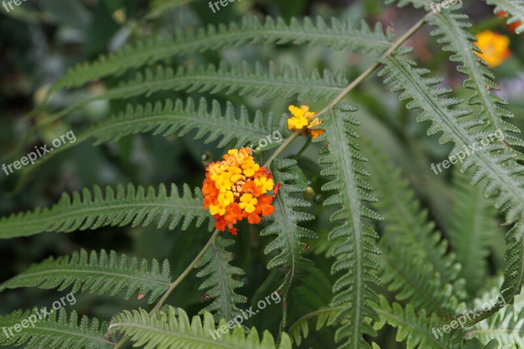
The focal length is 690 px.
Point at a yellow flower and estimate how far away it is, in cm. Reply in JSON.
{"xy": [493, 48], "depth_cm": 43.5}
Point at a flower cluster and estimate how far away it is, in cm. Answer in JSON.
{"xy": [237, 190], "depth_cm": 24.3}
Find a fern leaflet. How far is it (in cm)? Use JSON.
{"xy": [233, 40], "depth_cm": 30.4}
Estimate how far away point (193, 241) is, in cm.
27.6
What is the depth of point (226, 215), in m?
0.24
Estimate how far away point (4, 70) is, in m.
0.56
